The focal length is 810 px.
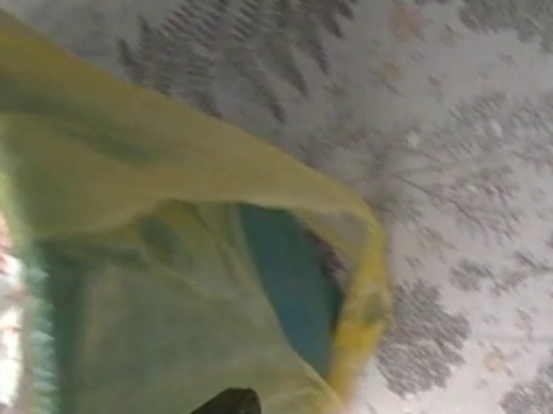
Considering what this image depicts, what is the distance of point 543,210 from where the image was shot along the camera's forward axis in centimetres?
40.5

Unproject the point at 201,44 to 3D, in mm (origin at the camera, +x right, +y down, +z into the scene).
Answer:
(-41, -92, 492)

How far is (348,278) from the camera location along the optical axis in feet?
1.443

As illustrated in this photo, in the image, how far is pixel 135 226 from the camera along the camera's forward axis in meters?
0.227

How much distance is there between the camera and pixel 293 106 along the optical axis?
0.466 metres

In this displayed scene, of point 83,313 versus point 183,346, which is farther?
point 183,346

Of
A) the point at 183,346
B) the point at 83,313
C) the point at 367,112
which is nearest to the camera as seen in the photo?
the point at 83,313

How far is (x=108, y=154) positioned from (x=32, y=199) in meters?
0.035

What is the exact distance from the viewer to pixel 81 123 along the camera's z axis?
22.3 cm

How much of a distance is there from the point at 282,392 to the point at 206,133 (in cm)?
11.4

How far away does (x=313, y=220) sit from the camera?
17.41 inches

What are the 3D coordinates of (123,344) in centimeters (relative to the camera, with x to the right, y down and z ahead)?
(-3.9, 3.6, 21.4)

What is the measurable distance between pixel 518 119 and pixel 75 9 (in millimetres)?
279

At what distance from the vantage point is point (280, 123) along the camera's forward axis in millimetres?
468

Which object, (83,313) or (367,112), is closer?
(83,313)

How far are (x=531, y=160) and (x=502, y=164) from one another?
15 mm

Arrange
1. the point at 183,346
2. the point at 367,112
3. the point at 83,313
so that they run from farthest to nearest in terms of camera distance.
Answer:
the point at 367,112, the point at 183,346, the point at 83,313

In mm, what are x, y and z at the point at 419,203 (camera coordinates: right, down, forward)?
(77, -2, 432)

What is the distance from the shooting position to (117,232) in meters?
0.216

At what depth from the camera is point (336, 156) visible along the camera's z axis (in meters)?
0.453

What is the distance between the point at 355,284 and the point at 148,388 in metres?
0.213

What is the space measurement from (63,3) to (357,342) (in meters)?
0.282
